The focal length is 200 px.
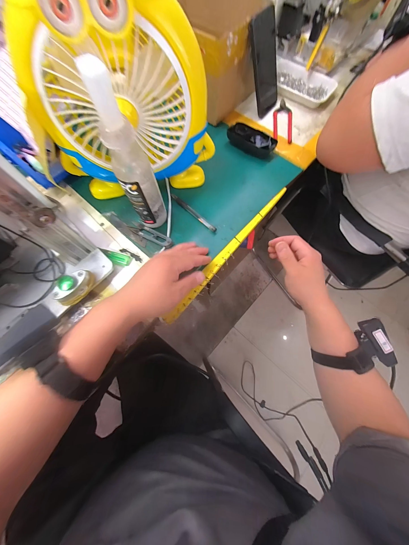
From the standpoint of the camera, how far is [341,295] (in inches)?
42.49

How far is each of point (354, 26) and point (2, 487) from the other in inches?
40.75

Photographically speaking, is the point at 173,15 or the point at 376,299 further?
the point at 376,299

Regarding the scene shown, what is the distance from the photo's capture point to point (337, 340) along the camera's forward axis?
1.042ft

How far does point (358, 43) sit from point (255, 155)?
50.7cm

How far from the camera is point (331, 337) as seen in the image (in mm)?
324

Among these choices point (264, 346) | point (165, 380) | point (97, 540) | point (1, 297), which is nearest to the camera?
point (97, 540)

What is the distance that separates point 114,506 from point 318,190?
0.75 m

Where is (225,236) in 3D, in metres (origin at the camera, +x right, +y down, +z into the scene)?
(0.038, -0.066, 0.371)

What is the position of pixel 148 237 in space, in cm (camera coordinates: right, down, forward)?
(-10.6, -6.6, 38.1)

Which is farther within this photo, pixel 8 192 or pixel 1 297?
pixel 1 297

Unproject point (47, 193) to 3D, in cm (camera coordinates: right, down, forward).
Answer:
(-32.6, -16.4, 41.7)

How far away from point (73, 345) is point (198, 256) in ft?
0.65

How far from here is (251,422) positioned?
2.723 feet

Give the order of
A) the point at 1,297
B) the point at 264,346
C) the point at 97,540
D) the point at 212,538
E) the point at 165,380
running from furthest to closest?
the point at 264,346, the point at 165,380, the point at 1,297, the point at 97,540, the point at 212,538

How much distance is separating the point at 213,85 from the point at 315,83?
1.040ft

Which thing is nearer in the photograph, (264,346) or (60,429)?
(60,429)

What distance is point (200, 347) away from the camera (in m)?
1.02

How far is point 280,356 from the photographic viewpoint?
96.8 centimetres

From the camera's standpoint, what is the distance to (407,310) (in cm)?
103.9

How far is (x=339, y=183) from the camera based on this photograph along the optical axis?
1.731 feet

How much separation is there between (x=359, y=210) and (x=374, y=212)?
34 mm

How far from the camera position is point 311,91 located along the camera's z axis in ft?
1.71
